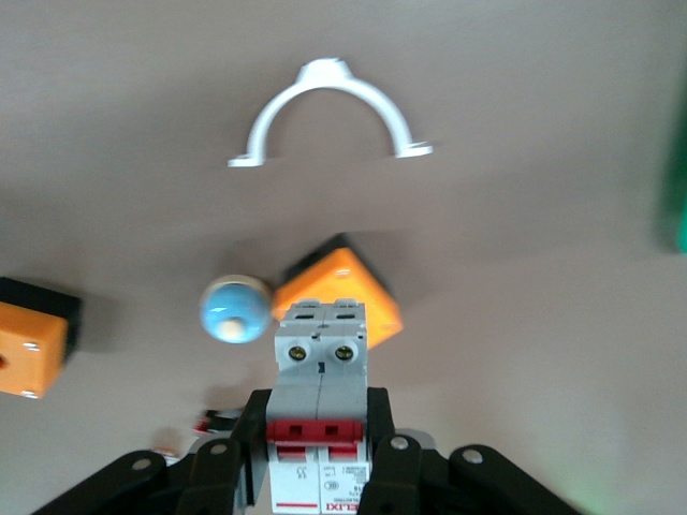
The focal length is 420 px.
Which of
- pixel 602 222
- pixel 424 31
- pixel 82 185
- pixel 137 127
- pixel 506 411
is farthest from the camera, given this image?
pixel 506 411

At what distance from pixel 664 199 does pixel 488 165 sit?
0.164 meters

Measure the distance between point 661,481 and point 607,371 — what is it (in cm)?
23.9

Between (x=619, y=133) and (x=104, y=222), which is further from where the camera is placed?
(x=104, y=222)

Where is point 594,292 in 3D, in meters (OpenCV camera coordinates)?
(0.244, 0.033, 0.406)

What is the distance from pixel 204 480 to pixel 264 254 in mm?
287

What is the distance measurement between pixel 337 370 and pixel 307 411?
0.85 inches

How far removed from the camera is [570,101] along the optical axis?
32.1cm

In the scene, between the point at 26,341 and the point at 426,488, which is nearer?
the point at 426,488

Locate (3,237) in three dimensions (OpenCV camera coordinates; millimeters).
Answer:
(-304, -19, 365)

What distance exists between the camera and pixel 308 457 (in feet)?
0.460

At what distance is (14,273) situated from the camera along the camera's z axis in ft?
1.254

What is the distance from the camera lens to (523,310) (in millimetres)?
415

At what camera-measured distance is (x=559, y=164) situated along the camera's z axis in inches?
13.56

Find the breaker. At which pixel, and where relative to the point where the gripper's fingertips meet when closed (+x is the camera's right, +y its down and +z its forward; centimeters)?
(320,370), offset (0.1, -1.8, -0.7)

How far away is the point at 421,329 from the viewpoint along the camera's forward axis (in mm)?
423

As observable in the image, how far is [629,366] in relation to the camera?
454mm

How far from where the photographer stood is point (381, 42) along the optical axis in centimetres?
29.8
